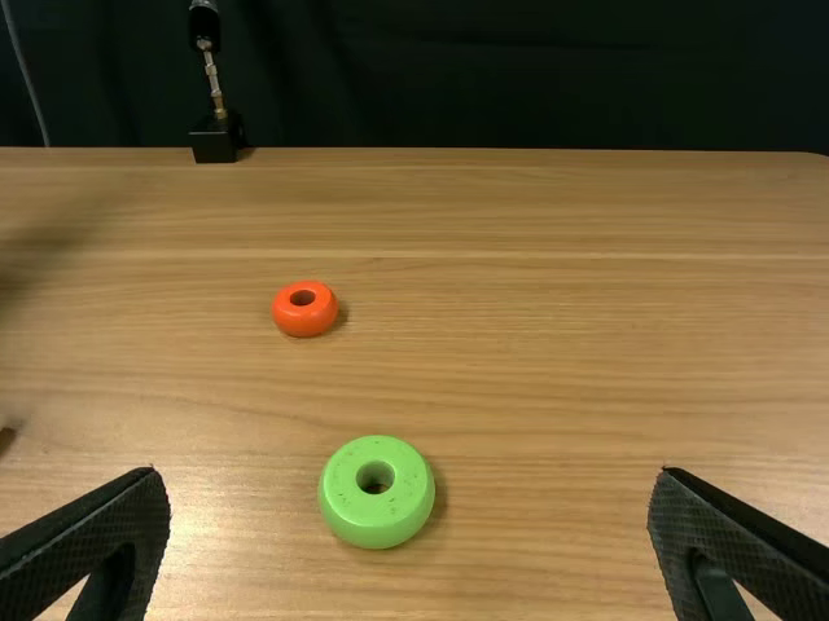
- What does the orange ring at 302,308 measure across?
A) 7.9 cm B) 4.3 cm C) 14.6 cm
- B
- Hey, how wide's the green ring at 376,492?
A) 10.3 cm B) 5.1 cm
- B
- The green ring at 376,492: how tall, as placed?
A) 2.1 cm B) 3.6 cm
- A
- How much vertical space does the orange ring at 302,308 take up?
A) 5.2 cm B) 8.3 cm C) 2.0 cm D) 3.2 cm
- C
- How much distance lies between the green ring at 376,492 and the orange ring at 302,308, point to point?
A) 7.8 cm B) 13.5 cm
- B
